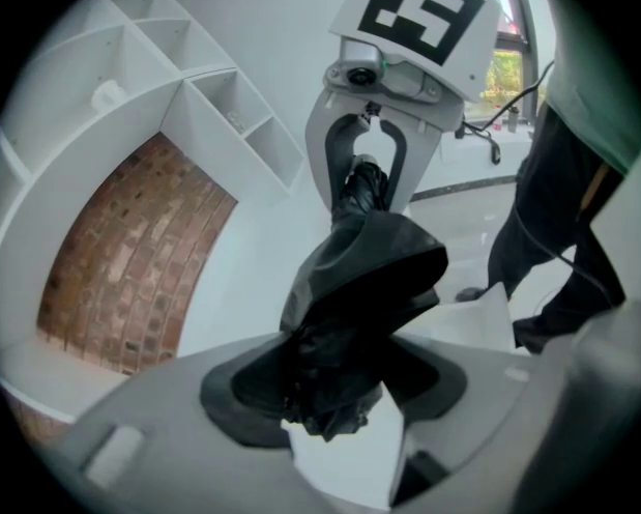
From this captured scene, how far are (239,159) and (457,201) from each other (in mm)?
1383

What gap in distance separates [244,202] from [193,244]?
10.02 inches

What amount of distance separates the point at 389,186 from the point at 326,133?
0.070m

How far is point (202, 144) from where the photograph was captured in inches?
14.35

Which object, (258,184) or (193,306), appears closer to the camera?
(193,306)

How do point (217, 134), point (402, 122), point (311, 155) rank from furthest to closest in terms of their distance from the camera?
1. point (217, 134)
2. point (311, 155)
3. point (402, 122)

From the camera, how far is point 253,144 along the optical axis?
584 millimetres

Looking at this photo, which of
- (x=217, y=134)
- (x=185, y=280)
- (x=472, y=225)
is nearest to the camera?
(x=217, y=134)

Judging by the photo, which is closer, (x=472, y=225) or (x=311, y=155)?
(x=311, y=155)

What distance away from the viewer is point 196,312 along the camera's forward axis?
1.292 ft

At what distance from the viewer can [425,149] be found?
0.280 ft

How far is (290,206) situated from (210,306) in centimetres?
41.0

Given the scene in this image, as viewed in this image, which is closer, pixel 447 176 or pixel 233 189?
pixel 233 189

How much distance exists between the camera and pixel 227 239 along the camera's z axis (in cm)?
51.7

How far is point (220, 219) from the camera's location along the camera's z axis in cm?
59.0

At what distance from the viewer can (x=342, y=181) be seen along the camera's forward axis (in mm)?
144

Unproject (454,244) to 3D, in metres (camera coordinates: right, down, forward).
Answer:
(0.899, -0.088, 0.850)

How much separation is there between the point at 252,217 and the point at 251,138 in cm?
36.6

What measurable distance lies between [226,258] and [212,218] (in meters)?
0.215

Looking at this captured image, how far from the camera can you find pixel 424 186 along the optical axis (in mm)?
965

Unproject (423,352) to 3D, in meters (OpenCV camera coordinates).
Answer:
(0.055, 0.052, 0.067)

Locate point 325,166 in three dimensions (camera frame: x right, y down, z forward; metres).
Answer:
(0.004, -0.082, 0.130)

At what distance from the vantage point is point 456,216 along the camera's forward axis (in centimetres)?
88.8
